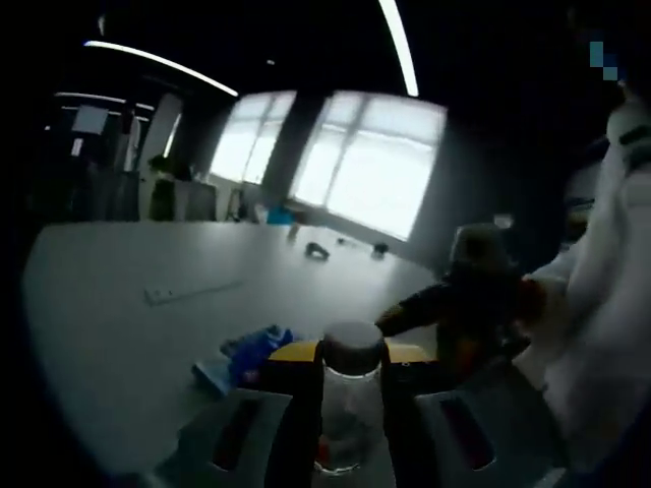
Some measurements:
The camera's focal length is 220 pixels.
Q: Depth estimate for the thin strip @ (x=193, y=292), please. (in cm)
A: 41.9 cm
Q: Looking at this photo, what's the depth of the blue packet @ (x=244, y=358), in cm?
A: 29.8 cm
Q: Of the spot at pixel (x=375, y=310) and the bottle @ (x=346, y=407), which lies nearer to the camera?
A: the bottle @ (x=346, y=407)
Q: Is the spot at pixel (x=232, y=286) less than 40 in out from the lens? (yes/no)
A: yes
